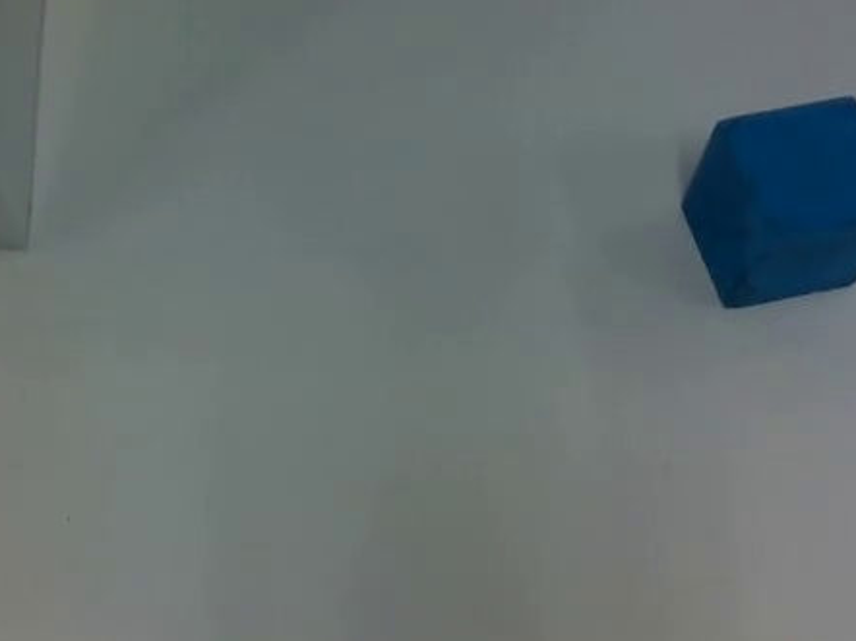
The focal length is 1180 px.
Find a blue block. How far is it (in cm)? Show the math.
Location: (789, 204)
Edges: (769, 110), (807, 294)
Size in pixels = √((807 - 769)² + (294 - 110)²) = 188 px
Physical size ≈ 6.9 cm
Depth = focal length × physical size / size in pixels = 1180 × 6.9 / 188 = 43.3 cm
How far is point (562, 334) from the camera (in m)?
0.44
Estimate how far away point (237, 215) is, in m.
0.47
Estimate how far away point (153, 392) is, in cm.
43.7
